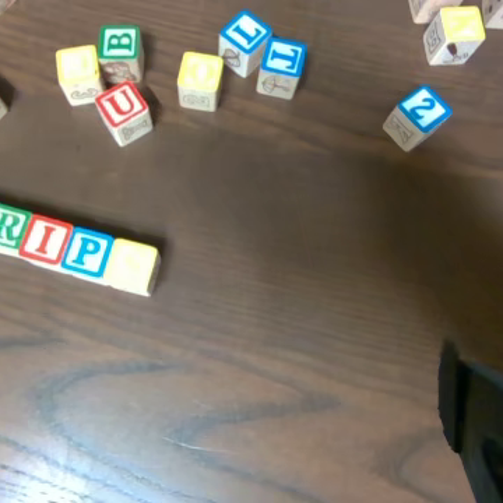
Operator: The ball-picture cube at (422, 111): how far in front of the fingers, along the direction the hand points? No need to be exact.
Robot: 27 centimetres forward.
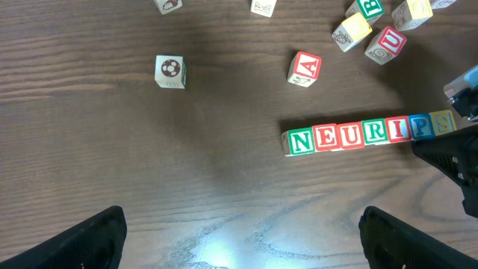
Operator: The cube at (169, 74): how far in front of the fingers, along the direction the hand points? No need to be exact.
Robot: 20 centimetres forward.
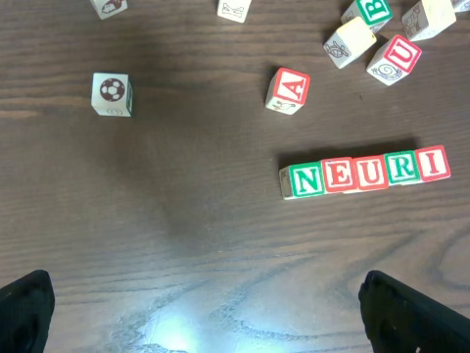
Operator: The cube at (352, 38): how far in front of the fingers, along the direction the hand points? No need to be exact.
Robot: 25 centimetres forward.
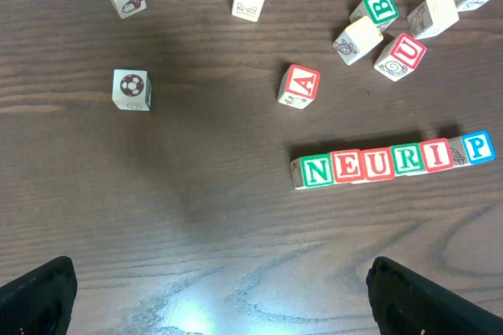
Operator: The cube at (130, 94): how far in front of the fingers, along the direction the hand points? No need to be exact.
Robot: 20 centimetres forward.
